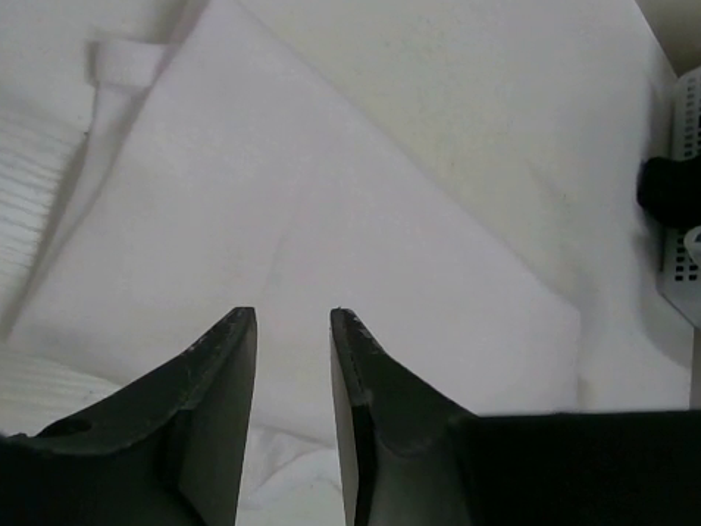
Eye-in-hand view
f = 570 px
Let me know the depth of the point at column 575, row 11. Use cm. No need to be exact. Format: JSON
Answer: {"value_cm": 50}
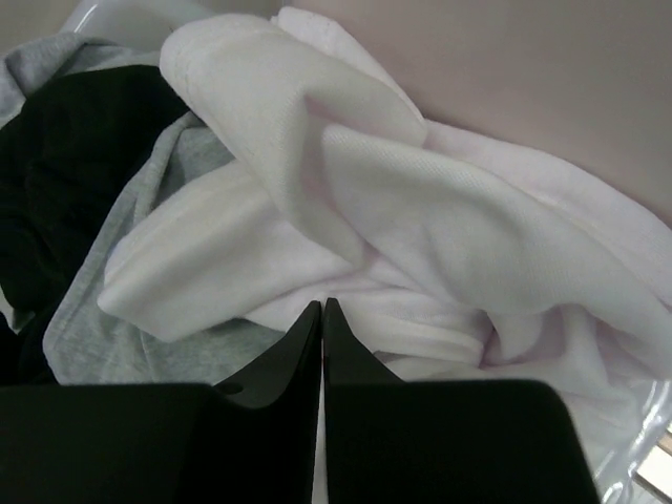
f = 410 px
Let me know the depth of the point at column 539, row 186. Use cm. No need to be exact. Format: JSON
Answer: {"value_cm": 11}
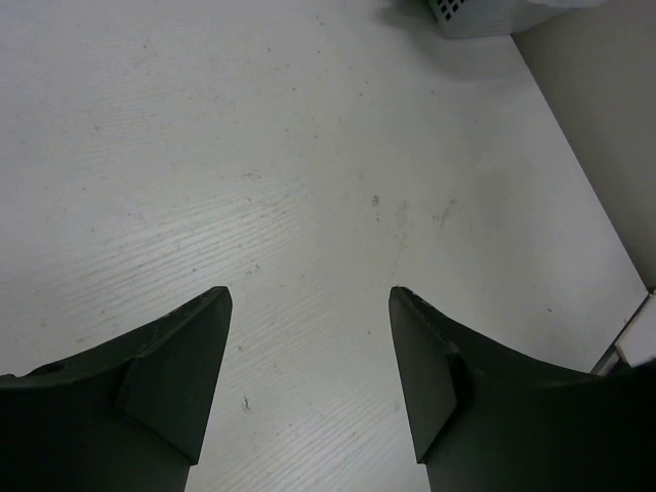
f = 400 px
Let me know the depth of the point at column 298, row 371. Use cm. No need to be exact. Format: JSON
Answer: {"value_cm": 28}
